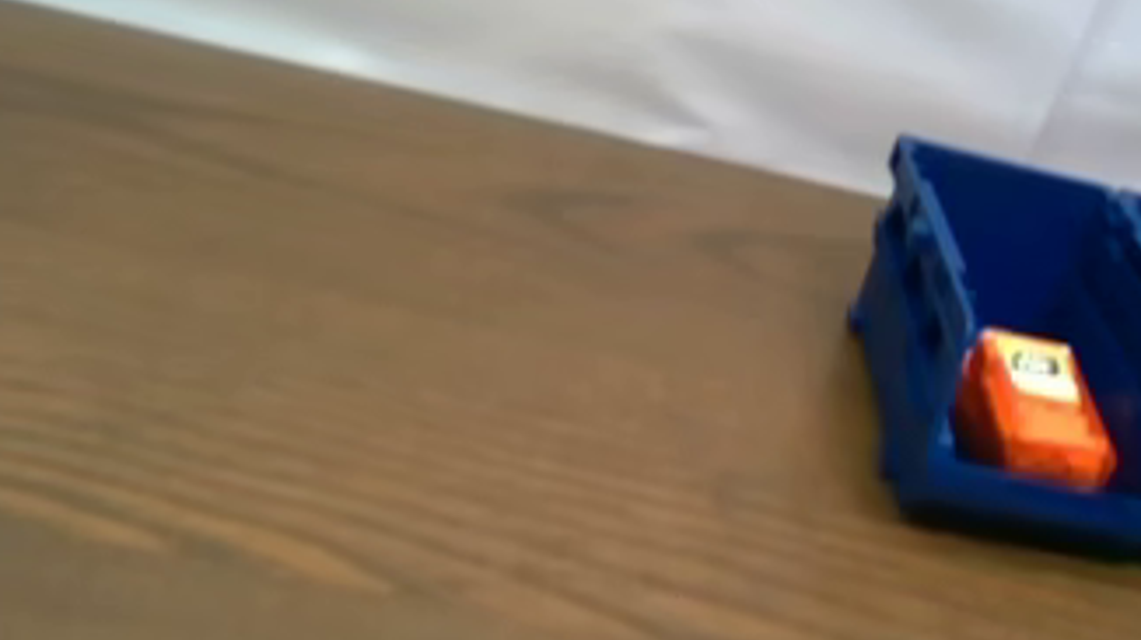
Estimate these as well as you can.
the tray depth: 0.425 meters
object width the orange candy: 0.049 meters
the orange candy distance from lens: 0.391 meters
